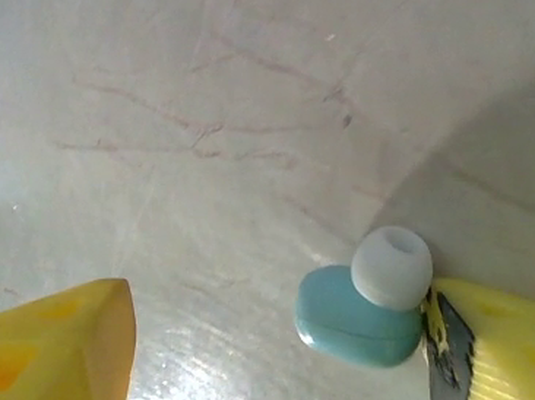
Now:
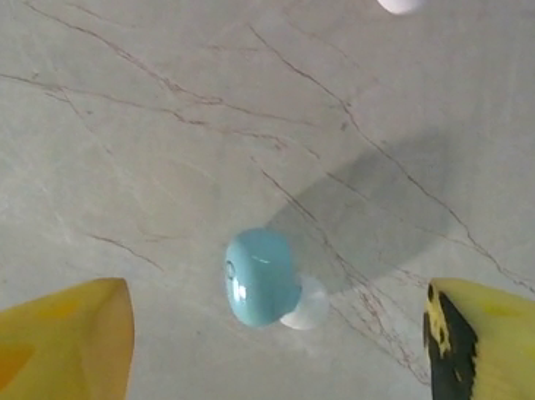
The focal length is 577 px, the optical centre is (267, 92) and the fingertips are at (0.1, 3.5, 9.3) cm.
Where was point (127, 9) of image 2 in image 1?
[126, 57]
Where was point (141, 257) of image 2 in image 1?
[222, 304]
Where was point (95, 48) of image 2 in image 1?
[122, 104]
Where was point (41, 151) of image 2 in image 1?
[125, 208]
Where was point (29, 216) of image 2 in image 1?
[140, 270]
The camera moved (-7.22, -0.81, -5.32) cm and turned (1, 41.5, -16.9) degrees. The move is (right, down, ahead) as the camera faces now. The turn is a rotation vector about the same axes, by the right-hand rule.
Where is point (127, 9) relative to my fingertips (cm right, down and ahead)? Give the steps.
Same point in image 1: (126, 57)
Lens distortion: small
With the camera's turn undone = (126, 57) rotated by (-1, -41.5, 16.9) degrees = (-516, -111)
Disparity in x = -516 - 127 = -643 px
Pixels from centre = -516 - 267 = -783 px
Depth = (focal length * move right - pixels from centre * move ahead) / disparity = (577 * (-7.22) - (-783) * (-5.32)) / (-643) = (-4165.94 - 4165.56) / (-643) = -8331.5 / (-643) = 13.0 cm
Right of the camera = (x - centre x) * depth / focal length = (127 - 267) * 13.0 / 577 = -3.2 cm
Down from the camera = (y - centre y) * depth / focal length = (9 - 92) * 13.0 / 577 = -1.9 cm
Offset = (right, down, depth) - fingertips = (-3.2, -1.9, 13.0) - (0.1, 3.5, 9.3) = (-3.3, -5.4, 3.7) cm
Between the fingers? no
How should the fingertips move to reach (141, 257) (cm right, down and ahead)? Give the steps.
Same point in image 1: (222, 304)
Lens distortion: small
With the camera's turn undone = (222, 304) rotated by (-1, -41.5, 16.9) degrees = (-441, 307)
Disparity in x = -441 - 141 = -582 px
Pixels from centre = -441 - 267 = -708 px
Depth = (focal length * move right - pixels from centre * move ahead) / disparity = (577 * (-7.22) - (-708) * (-5.32)) / (-582) = (-4165.94 - 3766.56) / (-582) = -7932.5 / (-582) = 13.6 cm
Right of the camera = (x - centre x) * depth / focal length = (141 - 267) * 13.6 / 577 = -3.0 cm
Down from the camera = (y - centre y) * depth / focal length = (257 - 92) * 13.6 / 577 = 3.9 cm
Offset = (right, down, depth) - fingertips = (-3.0, 3.9, 13.6) - (0.1, 3.5, 9.3) = (-3.1, 0.4, 4.3) cm
Between the fingers? no
